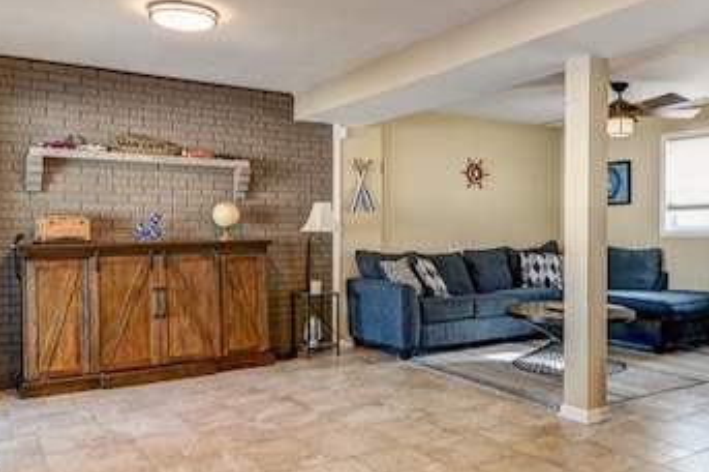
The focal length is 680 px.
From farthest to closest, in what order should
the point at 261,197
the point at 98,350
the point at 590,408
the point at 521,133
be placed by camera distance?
the point at 521,133, the point at 261,197, the point at 98,350, the point at 590,408

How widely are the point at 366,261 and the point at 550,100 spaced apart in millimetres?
2459

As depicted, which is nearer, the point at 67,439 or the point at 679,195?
the point at 67,439

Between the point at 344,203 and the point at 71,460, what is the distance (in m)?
3.78

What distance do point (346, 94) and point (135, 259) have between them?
212 cm

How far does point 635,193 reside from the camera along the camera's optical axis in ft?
24.2

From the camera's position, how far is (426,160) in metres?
7.50

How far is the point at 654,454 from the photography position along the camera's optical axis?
3.35m

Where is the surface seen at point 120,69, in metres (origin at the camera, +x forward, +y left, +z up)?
(5.82, 1.86, 1.36)

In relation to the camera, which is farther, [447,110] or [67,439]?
[447,110]

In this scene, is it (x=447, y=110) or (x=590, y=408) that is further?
(x=447, y=110)

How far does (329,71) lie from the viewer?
5673 mm

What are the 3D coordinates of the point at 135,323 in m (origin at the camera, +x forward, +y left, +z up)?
(5.45, 1.64, -0.67)

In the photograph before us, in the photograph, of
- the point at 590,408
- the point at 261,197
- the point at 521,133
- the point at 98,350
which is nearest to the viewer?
the point at 590,408

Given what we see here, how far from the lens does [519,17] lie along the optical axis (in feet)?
12.3

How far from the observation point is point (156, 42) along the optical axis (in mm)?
4953

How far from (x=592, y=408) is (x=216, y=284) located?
319 centimetres

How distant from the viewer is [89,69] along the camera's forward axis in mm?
5793

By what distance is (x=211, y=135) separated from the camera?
6271 mm

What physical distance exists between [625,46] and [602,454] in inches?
89.0

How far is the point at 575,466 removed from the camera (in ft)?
10.6

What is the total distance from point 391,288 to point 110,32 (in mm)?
3062

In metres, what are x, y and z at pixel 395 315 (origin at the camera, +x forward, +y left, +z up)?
(6.16, -0.39, -0.72)
